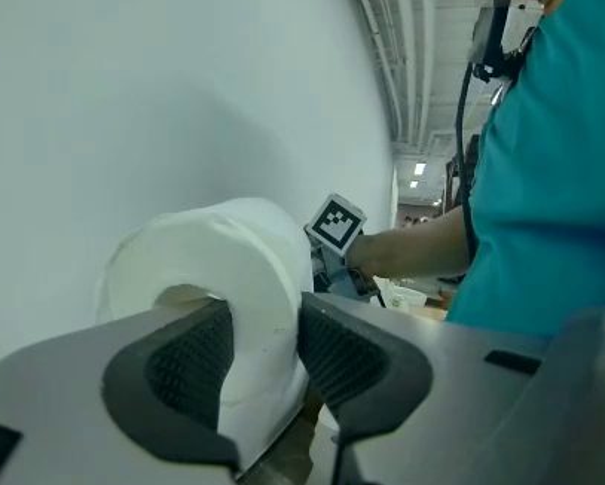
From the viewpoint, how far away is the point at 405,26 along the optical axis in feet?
3.558

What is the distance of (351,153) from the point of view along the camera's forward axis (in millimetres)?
1113

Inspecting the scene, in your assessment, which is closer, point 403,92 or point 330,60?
point 330,60

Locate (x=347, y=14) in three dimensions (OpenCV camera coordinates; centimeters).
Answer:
(31.6, -123.1, 85.6)

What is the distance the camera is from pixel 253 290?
93mm

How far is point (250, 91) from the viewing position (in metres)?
0.348

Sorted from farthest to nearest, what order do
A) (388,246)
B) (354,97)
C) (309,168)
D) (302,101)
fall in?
(354,97)
(309,168)
(302,101)
(388,246)

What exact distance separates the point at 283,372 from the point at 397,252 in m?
0.283

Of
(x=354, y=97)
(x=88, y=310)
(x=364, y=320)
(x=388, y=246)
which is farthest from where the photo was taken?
(x=354, y=97)

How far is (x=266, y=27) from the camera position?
339 mm

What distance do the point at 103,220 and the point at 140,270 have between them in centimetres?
17.2

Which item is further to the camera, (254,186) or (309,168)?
(309,168)

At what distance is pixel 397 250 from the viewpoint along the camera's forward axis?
0.342 metres

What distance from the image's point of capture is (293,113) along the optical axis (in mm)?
510

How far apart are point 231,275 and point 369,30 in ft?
7.178

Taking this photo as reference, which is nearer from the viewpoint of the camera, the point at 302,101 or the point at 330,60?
the point at 302,101

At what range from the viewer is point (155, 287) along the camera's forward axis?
0.296 feet

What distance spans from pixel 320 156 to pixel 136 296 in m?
0.715

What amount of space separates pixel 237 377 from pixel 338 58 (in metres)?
1.097

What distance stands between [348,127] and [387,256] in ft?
2.923

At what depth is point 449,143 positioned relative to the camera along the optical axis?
3.589 meters

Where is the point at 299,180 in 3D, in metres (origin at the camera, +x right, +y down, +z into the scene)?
(-0.006, -0.168, 0.602)

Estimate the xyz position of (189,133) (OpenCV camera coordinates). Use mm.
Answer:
(-155, -148, 259)
